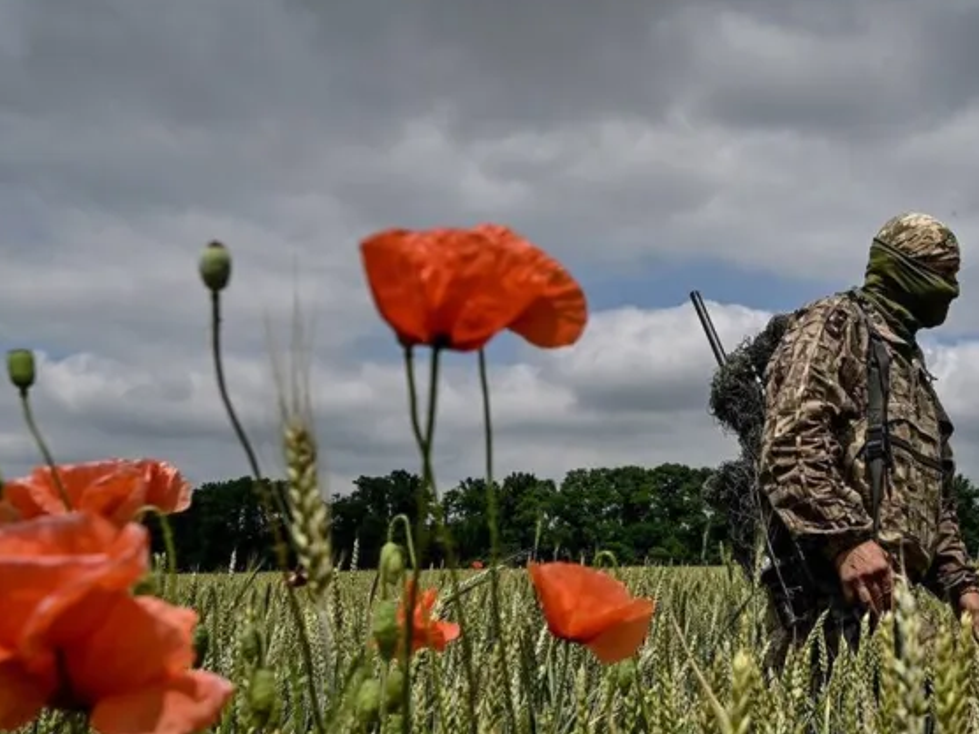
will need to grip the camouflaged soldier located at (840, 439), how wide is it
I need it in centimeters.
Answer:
43.7 cm
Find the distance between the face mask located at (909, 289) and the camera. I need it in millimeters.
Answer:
3838 mm
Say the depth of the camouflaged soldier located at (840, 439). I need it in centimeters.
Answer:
361.0 cm
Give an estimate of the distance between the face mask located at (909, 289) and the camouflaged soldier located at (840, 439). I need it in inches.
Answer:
18.7 in
